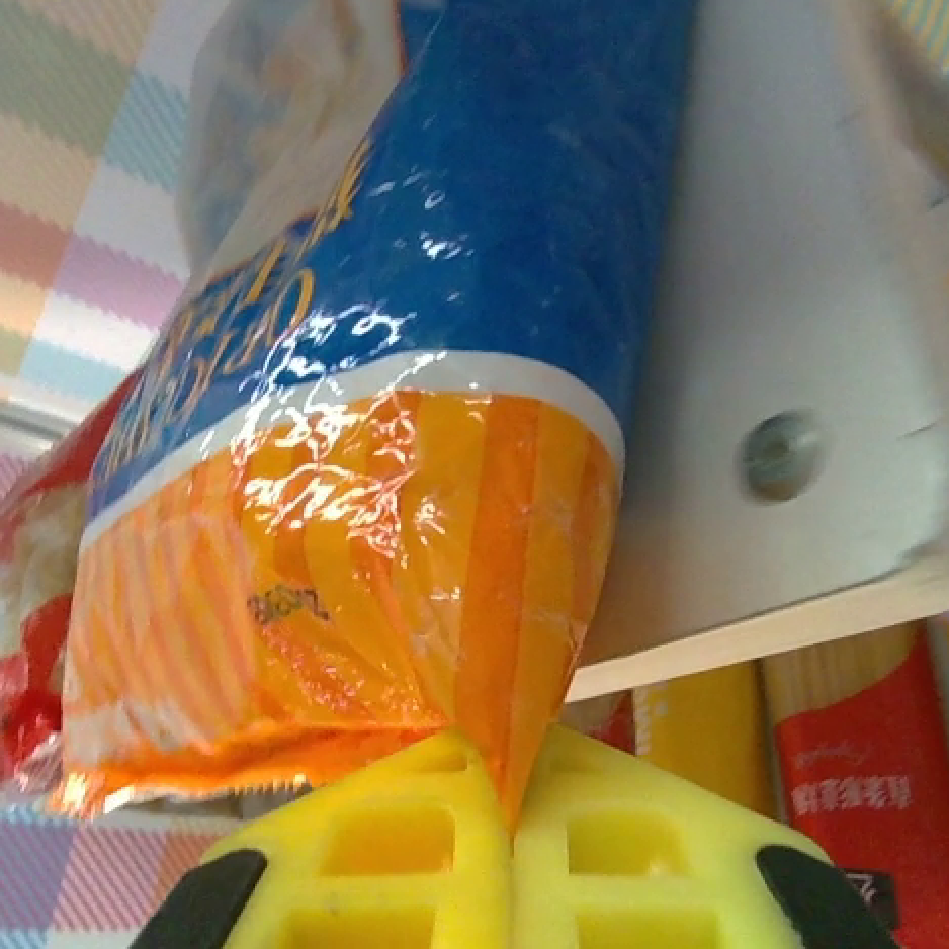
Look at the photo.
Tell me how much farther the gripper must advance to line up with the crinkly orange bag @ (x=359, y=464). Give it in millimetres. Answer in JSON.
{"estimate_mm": 16}

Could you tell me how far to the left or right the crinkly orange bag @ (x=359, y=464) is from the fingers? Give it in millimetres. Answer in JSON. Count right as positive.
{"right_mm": -18}

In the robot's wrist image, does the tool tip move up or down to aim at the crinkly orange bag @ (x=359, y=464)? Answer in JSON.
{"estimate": "up"}

